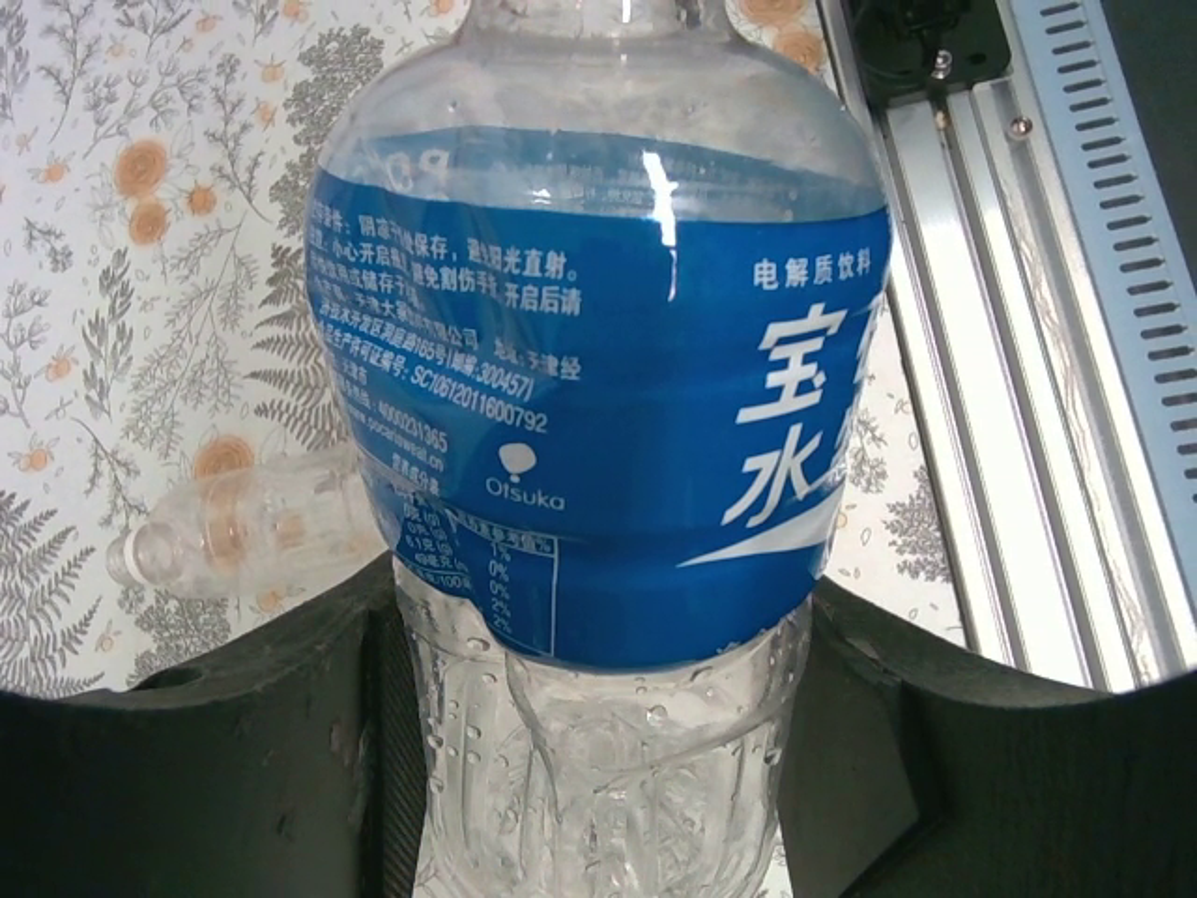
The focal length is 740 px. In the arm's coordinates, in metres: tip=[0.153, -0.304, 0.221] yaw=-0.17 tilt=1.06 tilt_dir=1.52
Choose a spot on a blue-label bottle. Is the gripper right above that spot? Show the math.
Blue-label bottle: pixel (599, 375)
Where the gripper would land: (597, 542)
Error right in the picture ~ 0.020 m
Error up in the picture ~ 0.007 m
Picture right, in the arm's axes = (cos(yaw), sin(yaw)) = (cos(-0.17), sin(-0.17)) = (0.986, -0.169)
Picture up, in the arm's axes = (-sin(yaw), cos(yaw)) = (0.169, 0.986)
Move = error right * picture right + error up * picture up = 0.020 * (0.986, -0.169) + 0.007 * (0.169, 0.986) = (0.021, 0.004) m
Goal = tip + move = (0.153, -0.304) + (0.021, 0.004) = (0.174, -0.300) m
Length of the move = sqrt(0.021**2 + 0.004**2) = 0.021 m
Lined up (within 0.02 m)? 0.021 >= 0.02, so no
